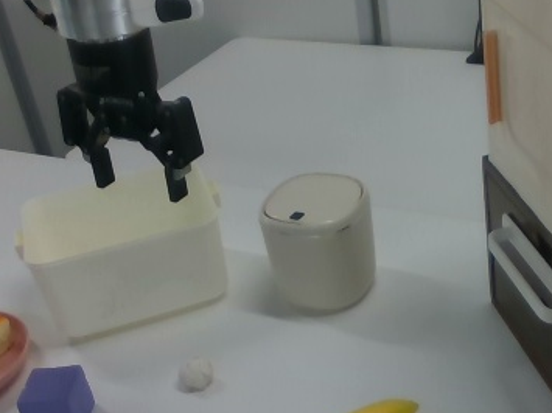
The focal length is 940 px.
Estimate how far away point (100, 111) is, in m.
0.891
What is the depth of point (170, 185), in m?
0.908
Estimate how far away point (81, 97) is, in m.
0.914
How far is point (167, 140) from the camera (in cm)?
90.3
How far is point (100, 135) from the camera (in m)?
0.916
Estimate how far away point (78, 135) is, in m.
0.944
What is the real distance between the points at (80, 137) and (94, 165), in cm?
3.1
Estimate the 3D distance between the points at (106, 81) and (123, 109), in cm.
4.3
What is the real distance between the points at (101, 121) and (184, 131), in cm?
8.6
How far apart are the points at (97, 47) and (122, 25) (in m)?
0.037
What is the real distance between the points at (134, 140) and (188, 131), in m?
0.060
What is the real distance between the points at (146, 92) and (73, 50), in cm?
7.3
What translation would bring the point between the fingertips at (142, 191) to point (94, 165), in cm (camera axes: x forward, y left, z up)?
-0.2, 4.8, 2.6
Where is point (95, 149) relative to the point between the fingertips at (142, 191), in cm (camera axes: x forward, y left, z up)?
-0.5, 4.5, 4.2
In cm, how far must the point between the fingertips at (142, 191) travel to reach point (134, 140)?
6.4
